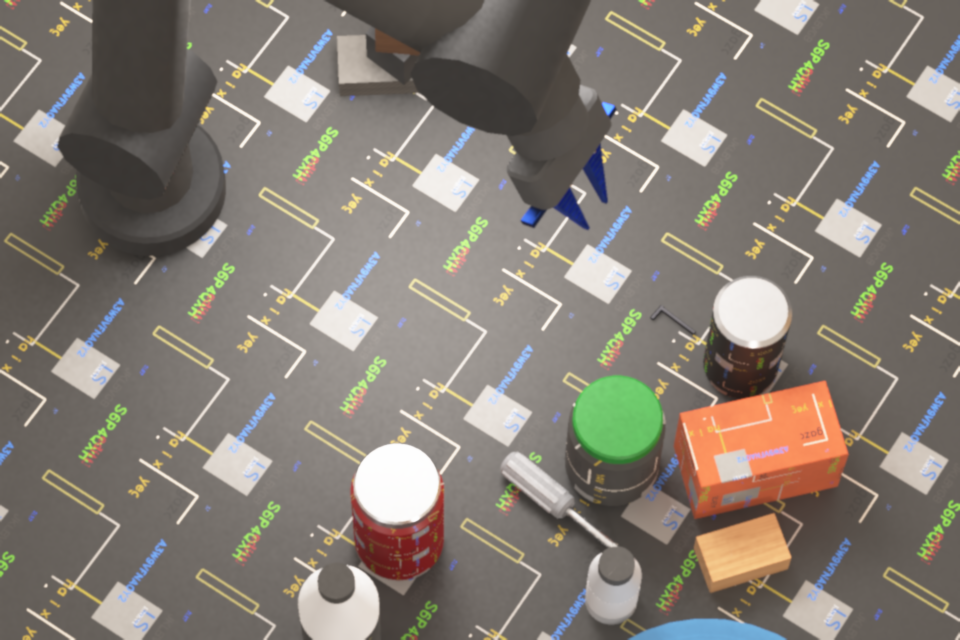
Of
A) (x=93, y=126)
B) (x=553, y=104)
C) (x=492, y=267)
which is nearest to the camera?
(x=553, y=104)

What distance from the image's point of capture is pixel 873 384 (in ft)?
8.835

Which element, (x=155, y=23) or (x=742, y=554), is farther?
(x=742, y=554)

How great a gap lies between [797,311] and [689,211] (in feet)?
0.441

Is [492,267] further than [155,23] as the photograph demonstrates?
Yes

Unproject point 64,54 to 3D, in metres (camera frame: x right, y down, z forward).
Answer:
(-0.379, -0.242, 2.814)

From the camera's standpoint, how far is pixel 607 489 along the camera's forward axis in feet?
8.541

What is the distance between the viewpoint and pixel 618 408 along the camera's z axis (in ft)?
8.403

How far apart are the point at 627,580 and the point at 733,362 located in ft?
0.718

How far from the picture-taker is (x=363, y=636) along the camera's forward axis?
8.117ft

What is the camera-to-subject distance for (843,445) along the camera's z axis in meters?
2.585

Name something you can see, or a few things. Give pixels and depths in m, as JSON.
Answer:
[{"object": "block", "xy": [742, 553], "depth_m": 2.599}, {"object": "jar", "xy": [614, 440], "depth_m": 2.550}]

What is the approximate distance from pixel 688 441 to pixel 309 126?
475 millimetres

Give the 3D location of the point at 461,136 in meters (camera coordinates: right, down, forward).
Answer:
(-0.017, -0.166, 2.785)

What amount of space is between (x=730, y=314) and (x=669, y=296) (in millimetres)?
147

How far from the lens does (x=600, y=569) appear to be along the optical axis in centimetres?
252.3

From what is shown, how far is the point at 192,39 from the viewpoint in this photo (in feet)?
9.257

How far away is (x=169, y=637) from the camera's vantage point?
2.594 meters
